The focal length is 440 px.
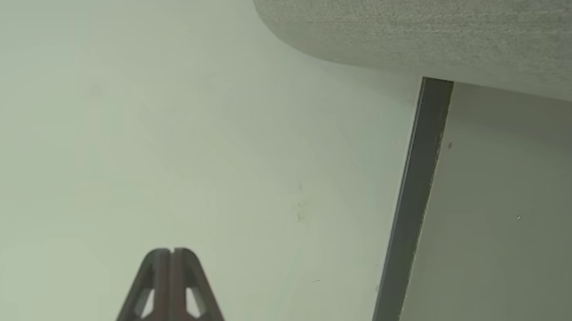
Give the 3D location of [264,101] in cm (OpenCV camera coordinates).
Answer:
(-3.2, -7.9, 62.8)

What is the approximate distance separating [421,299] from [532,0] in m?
0.663

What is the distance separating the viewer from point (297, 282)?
736 millimetres

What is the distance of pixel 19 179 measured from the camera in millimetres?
540

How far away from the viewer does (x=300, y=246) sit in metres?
0.717

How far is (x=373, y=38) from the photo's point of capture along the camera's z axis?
31.9 cm

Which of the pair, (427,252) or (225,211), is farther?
(427,252)

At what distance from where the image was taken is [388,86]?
68.7 cm

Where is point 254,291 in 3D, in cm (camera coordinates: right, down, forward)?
(-4.9, 21.6, 71.4)

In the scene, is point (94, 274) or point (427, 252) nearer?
point (94, 274)

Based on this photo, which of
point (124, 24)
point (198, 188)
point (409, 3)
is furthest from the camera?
point (198, 188)

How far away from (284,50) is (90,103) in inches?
10.31

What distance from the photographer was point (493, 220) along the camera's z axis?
647 millimetres

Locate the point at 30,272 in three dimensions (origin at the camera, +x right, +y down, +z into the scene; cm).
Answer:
(-37.7, 16.0, 57.6)

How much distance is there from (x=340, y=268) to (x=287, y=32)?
1.423 feet

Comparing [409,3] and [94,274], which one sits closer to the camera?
[409,3]

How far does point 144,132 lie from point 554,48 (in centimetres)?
47.5

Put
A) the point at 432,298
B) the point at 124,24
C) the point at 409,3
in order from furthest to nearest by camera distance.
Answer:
the point at 432,298 > the point at 124,24 > the point at 409,3

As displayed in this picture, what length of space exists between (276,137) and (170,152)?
0.152 meters

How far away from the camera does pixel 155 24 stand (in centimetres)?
55.3

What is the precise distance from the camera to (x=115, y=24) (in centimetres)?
53.7

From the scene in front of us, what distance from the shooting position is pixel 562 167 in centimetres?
56.5

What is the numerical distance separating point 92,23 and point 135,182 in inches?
8.10
